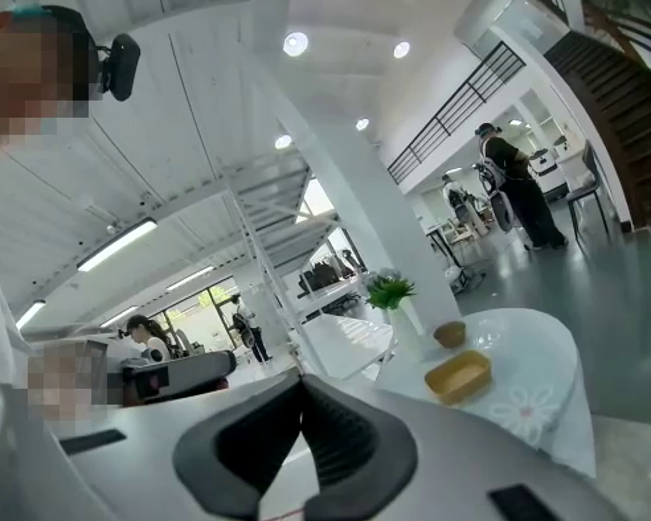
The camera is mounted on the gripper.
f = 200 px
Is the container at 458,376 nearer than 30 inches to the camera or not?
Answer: yes
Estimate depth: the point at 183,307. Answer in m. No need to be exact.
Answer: About 4.21 meters from the camera.
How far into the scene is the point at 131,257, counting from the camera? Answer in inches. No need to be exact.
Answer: The camera is 94 inches from the point at 131,257.
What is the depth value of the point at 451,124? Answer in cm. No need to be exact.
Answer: Its depth is about 440 centimeters.
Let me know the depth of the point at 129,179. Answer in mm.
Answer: Around 1368 millimeters.
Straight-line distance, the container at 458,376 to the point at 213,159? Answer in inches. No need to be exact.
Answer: It's about 104 inches.
